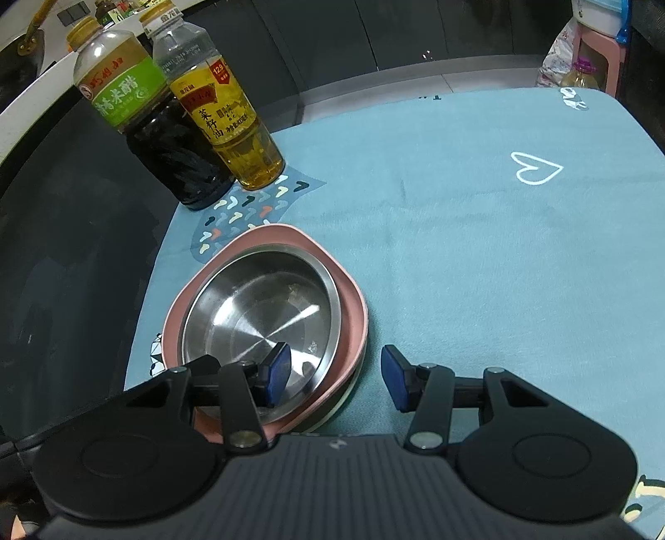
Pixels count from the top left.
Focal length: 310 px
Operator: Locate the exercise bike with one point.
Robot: I don't see an exercise bike.
Operator: Depth of the point at [235, 41] from the viewer? Tell me briefly.
Robot: The point at [235, 41] sits 73.6cm from the camera.
Operator: From the point at [154, 497], how far is the point at [483, 207]? Answer in a sentence.
Robot: The straight-line distance between the point at [154, 497] and the point at [483, 207] is 23.8cm.
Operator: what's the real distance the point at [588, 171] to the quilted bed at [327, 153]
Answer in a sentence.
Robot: I can't tell, because I don't see any quilted bed.
Operator: I need the actual distance from the point at [530, 148] to the steel bowl at [258, 308], not the on-screen one. Answer in a sentence.
Robot: The estimated distance from the steel bowl at [258, 308] to the point at [530, 148] is 26.0cm.
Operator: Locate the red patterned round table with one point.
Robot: I can't see the red patterned round table here.
